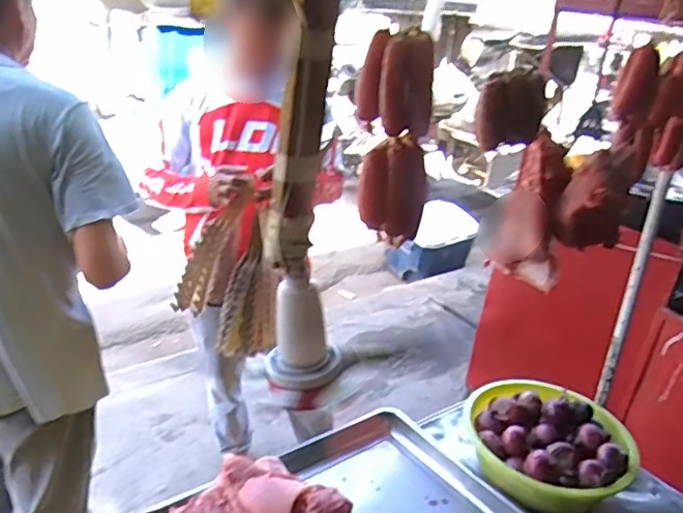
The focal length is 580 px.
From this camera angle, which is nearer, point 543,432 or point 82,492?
point 543,432

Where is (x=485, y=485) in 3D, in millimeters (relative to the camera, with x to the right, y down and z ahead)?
(251, 398, 1013)

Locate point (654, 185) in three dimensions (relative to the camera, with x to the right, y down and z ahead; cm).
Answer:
(54.1, -12.2, 100.7)

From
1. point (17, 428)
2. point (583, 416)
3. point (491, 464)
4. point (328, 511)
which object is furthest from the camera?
point (17, 428)

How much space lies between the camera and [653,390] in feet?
5.58

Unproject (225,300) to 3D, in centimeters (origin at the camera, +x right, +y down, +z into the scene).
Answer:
(-29.0, 11.0, 145.1)

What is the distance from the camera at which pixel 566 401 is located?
104.3cm

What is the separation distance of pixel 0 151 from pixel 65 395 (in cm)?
48.7

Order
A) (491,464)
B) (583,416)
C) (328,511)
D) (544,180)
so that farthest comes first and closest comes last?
(583,416) → (491,464) → (328,511) → (544,180)

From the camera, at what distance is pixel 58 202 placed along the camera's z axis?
3.508ft

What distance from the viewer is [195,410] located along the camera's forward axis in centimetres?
232.0

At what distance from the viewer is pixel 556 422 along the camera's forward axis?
3.469 ft

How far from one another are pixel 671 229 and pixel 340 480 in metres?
1.12

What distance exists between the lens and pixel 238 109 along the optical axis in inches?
58.96

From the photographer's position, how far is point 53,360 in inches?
45.00

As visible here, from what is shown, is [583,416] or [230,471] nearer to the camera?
[230,471]

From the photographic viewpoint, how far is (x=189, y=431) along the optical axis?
2.25m

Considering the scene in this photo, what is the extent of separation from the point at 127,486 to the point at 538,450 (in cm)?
152.0

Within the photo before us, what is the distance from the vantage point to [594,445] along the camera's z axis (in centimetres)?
101.9

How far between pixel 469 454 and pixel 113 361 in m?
2.10

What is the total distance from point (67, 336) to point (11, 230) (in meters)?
0.25

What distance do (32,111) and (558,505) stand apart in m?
1.10

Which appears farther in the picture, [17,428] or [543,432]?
[17,428]
